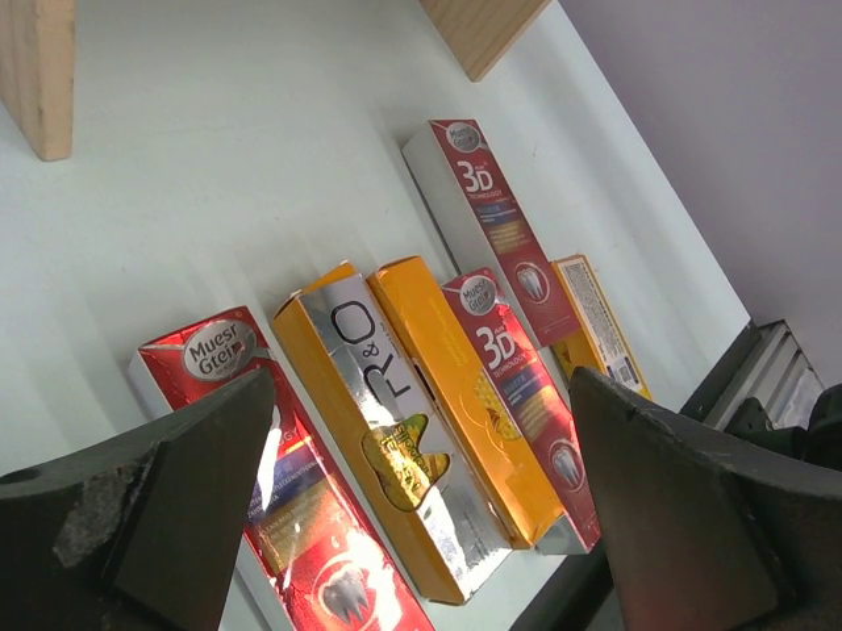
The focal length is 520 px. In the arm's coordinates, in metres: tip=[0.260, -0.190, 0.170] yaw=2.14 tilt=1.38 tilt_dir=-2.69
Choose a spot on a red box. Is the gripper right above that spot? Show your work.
Red box: pixel (317, 564)
Spot straight below the gripper: (283, 456)
Offset right in the image: about 0.022 m
Offset up in the image: about -0.047 m
Image right, in the arm's axes = (cos(yaw), sin(yaw)) = (cos(2.14), sin(2.14)) = (-0.539, 0.842)
Image up, in the arm's axes = (-sin(yaw), cos(yaw)) = (-0.842, -0.539)
Move = offset right * image right + offset up * image up = 0.022 * (-0.539, 0.842) + (-0.047) * (-0.842, -0.539) = (0.028, 0.044) m
Target = tip + move = (0.260, -0.190) + (0.028, 0.044) = (0.288, -0.146) m
Length of the move = sqrt(0.028^2 + 0.044^2) = 0.052 m
Lined up (within 0.02 m)? 0.052 >= 0.02, so no
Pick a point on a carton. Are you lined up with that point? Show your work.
Carton: pixel (399, 450)
Spot straight below the gripper: (283, 456)
Offset right in the image: about 0.064 m
Offset up in the image: about 0.010 m
Image right, in the arm's axes = (cos(yaw), sin(yaw)) = (cos(2.14), sin(2.14)) = (-0.539, 0.842)
Image up, in the arm's axes = (-sin(yaw), cos(yaw)) = (-0.842, -0.539)
Move = offset right * image right + offset up * image up = 0.064 * (-0.539, 0.842) + 0.010 * (-0.842, -0.539) = (-0.043, 0.048) m
Target = tip + move = (0.260, -0.190) + (-0.043, 0.048) = (0.217, -0.142) m
Length of the move = sqrt((-0.043)^2 + 0.048^2) = 0.064 m
Lined up (within 0.02 m)? 0.064 >= 0.02, so no
